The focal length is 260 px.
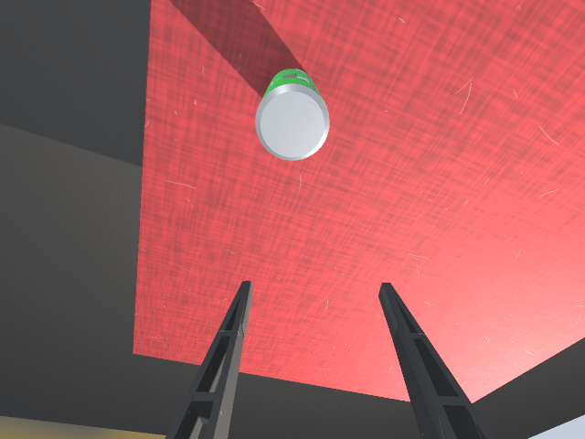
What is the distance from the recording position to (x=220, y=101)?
299 mm

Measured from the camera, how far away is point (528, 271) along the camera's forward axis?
17.76 inches

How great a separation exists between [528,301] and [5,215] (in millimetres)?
2331

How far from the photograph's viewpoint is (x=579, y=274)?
45.7cm

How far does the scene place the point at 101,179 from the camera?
1.38 metres

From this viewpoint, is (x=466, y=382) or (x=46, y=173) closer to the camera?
(x=466, y=382)

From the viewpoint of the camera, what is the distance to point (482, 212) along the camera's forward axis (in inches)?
15.11

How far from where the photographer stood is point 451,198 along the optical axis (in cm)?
37.0

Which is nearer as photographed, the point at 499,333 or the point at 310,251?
the point at 310,251

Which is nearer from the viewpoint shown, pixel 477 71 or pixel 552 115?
pixel 477 71

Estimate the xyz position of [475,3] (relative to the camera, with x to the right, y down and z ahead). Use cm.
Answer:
(17.5, -20.7, 25.1)

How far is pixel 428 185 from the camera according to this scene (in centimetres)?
35.9

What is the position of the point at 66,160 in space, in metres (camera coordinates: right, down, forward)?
(-1.143, -0.298, 1.324)

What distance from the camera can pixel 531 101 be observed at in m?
0.30

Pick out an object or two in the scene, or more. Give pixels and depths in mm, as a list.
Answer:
- can (292, 116): 180 mm

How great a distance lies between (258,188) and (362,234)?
0.17 meters

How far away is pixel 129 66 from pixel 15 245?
1420 millimetres

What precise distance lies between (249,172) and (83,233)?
1.73m
